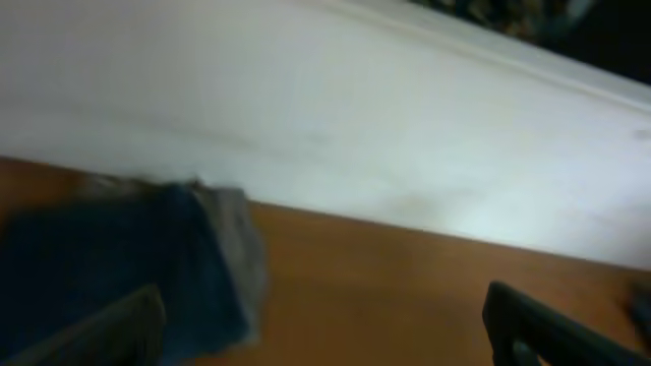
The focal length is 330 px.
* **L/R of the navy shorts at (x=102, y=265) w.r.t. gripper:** Left.
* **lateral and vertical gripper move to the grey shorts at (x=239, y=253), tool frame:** Left: 13.5 centimeters, down: 25.2 centimeters.
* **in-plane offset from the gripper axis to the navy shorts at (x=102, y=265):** Left: 27.8 centimeters, down: 19.8 centimeters.
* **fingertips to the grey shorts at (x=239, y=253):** 44.7 centimeters.
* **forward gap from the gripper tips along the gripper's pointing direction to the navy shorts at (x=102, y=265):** 24.8 centimeters.
